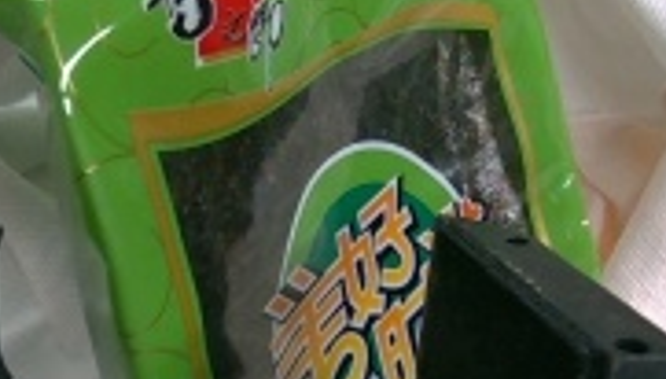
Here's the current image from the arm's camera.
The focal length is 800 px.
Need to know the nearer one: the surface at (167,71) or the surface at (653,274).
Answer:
surface at (167,71)
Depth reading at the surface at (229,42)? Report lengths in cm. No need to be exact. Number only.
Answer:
10
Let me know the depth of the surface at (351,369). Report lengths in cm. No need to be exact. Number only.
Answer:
11
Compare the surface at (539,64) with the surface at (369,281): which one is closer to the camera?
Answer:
surface at (369,281)
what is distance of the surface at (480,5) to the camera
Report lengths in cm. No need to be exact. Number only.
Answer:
14
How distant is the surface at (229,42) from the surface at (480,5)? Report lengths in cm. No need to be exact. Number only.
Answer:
5
